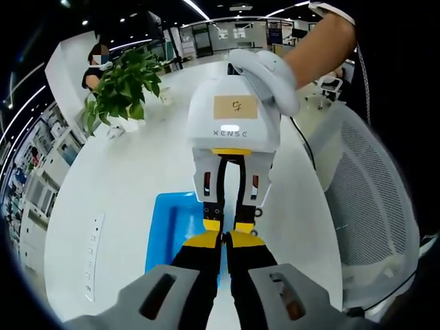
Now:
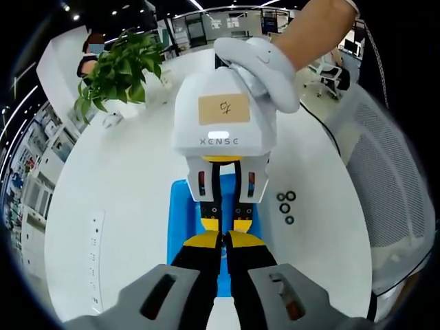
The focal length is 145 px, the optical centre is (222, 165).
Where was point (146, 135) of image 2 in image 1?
[143, 150]
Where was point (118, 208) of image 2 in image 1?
[116, 212]
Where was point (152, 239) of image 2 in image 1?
[141, 239]
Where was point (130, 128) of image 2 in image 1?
[131, 141]
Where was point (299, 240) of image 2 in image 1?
hidden
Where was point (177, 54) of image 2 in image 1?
[180, 67]
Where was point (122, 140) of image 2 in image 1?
[123, 153]
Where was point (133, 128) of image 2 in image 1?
[133, 143]
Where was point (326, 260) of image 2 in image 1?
hidden
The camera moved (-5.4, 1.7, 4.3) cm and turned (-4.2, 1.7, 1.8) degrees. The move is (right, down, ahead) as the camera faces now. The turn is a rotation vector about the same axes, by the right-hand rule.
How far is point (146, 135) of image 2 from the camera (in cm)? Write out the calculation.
Same point in image 1: (143, 150)
Lens distortion: too large to triangulate
Depth ≈ 39.1 cm
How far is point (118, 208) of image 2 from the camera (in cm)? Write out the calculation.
Same point in image 1: (116, 212)
Lens distortion: too large to triangulate
Depth ≈ 25.7 cm
